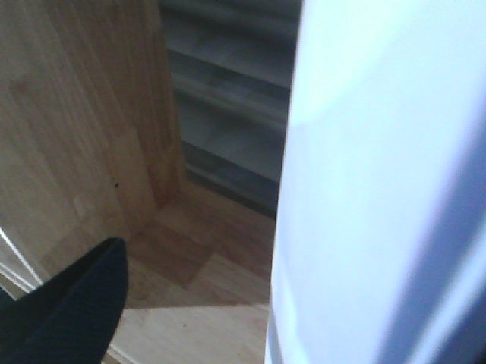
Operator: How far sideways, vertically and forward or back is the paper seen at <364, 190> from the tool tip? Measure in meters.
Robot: Right 0.02 metres, up 0.04 metres, back 0.03 metres
